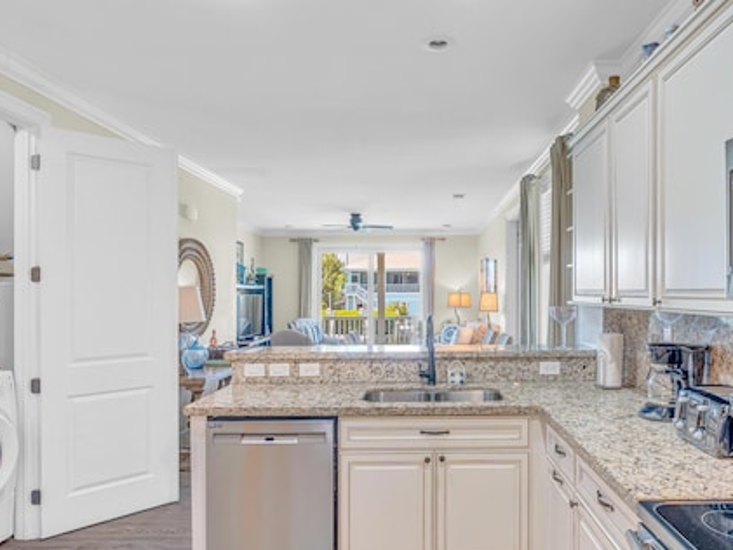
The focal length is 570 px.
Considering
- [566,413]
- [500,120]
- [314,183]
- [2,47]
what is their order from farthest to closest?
[314,183] > [500,120] > [2,47] > [566,413]

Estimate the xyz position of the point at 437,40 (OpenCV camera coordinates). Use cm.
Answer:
(37, -116, 286)

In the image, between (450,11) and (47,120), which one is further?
(47,120)

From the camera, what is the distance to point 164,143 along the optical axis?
16.1 feet

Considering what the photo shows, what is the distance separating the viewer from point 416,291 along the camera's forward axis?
35.2 feet

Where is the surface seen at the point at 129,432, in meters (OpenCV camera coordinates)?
(-1.39, 0.94, 3.57)

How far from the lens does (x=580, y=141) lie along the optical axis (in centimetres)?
280

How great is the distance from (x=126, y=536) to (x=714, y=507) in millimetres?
3071

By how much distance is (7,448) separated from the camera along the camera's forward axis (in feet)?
10.3

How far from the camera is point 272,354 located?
321cm

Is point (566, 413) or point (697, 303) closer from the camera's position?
point (697, 303)

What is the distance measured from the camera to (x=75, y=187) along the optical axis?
348 centimetres

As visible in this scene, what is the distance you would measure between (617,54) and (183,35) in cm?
218

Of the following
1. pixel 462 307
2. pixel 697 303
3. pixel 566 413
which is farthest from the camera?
pixel 462 307

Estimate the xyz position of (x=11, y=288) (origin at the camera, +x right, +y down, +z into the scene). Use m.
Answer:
(-2.04, 0.09, 3.62)

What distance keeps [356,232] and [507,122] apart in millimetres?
6621

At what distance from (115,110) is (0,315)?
1.51 m

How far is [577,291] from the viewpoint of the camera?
2.86m

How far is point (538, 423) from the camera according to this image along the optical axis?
7.86 feet

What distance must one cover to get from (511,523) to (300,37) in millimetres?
2492

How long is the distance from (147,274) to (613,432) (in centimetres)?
287

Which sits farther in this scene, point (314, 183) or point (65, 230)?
point (314, 183)

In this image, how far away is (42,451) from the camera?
3305 mm
